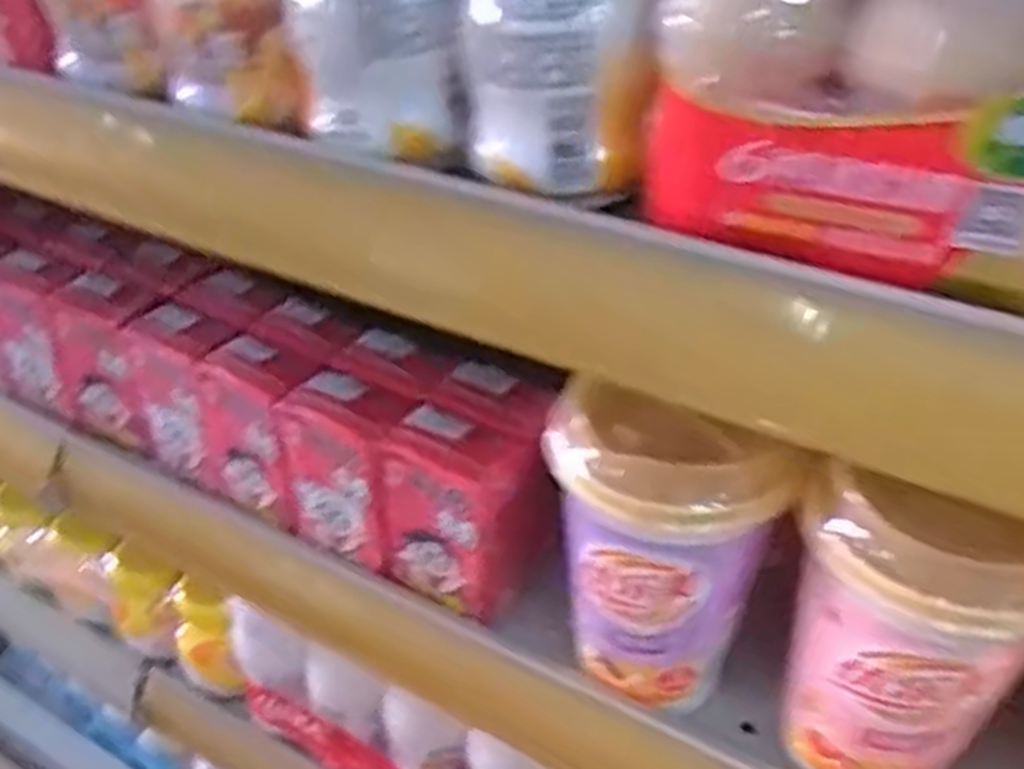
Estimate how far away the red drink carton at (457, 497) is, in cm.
43.5
